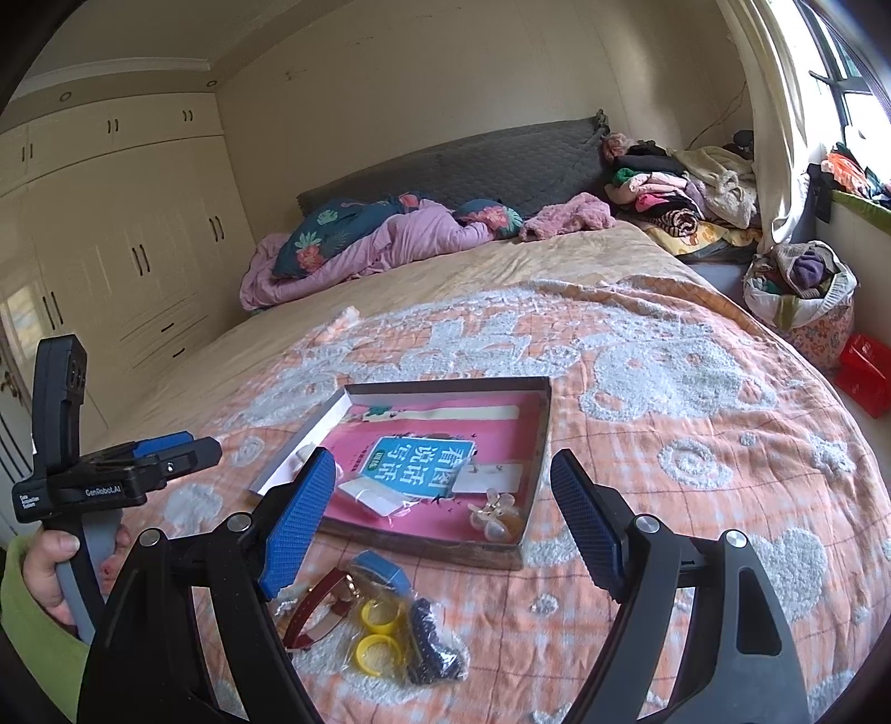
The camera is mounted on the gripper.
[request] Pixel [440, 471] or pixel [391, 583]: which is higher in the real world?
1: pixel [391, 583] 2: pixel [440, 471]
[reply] 1: pixel [391, 583]
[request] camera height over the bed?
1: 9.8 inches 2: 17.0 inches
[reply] 1: 9.8 inches
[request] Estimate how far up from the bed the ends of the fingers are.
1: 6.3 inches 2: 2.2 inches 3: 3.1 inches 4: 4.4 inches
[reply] 1: 6.3 inches
